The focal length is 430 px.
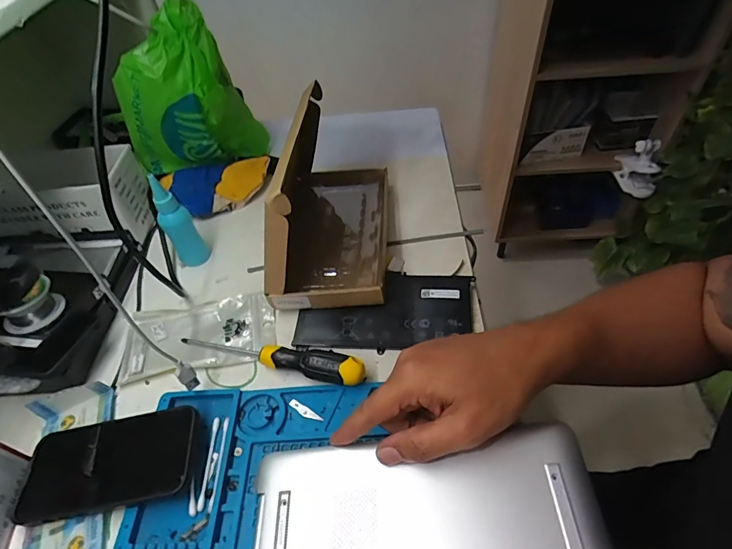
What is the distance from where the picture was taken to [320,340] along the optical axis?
17.41 inches

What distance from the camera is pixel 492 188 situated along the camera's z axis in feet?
4.882

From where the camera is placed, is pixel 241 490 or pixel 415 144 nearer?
pixel 241 490

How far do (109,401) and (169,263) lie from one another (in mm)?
174

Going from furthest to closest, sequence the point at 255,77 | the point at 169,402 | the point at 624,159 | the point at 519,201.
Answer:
the point at 255,77
the point at 519,201
the point at 624,159
the point at 169,402

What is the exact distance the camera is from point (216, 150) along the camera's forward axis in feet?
1.929

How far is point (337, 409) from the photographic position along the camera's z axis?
0.391 m

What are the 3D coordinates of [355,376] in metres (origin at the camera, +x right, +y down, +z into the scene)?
(-0.009, 0.095, 0.393)

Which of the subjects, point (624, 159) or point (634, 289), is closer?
point (634, 289)

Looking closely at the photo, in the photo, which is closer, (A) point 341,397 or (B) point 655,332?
(B) point 655,332

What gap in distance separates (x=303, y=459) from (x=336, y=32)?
1360mm

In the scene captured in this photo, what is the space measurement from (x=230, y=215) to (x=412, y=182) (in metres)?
0.252

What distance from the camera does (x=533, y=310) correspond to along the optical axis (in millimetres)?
1569

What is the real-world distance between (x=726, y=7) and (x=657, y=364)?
0.877m

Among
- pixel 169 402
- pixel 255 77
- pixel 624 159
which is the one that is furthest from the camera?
pixel 255 77

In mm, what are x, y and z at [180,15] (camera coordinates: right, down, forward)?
(-227, -315, 529)

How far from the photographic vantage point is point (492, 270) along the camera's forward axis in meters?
1.545

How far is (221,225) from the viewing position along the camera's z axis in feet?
1.880

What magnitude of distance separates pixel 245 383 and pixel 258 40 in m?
1.480

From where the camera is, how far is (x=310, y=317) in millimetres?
460

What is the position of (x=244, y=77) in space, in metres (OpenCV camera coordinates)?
(-0.485, -0.790, 1.735)

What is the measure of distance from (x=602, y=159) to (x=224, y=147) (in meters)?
1.022

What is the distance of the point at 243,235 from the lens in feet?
1.820
